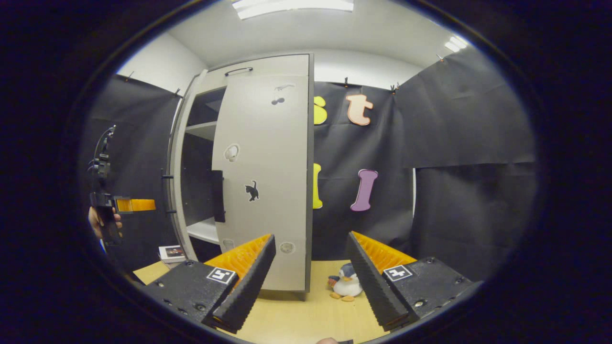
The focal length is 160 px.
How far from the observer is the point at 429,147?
62.4 cm

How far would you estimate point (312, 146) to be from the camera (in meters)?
0.41

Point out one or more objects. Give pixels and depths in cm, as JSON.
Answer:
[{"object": "pale cabinet", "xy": [191, 157], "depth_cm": 52.3}, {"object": "small toy penguin", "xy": [346, 283], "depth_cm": 50.3}]

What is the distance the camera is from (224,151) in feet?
1.34

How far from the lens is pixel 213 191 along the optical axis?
15.79 inches

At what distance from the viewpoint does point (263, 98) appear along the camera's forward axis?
40.3cm

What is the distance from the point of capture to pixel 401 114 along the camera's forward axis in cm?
87.4

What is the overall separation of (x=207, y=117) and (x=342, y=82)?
1037mm

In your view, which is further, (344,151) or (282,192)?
(344,151)

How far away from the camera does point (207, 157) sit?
641 mm

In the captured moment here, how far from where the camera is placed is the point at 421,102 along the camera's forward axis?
2.039 feet

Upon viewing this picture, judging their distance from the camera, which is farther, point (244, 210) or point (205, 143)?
point (205, 143)

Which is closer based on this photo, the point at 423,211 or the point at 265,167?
the point at 265,167

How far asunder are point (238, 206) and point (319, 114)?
857 mm

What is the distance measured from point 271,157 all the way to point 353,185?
2.283 ft

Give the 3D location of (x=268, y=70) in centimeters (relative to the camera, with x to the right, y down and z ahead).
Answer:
(-13.1, -41.7, 40.5)

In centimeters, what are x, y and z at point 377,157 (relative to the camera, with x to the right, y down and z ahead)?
(48.7, -13.7, 94.9)

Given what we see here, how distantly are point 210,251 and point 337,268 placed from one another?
76.8cm
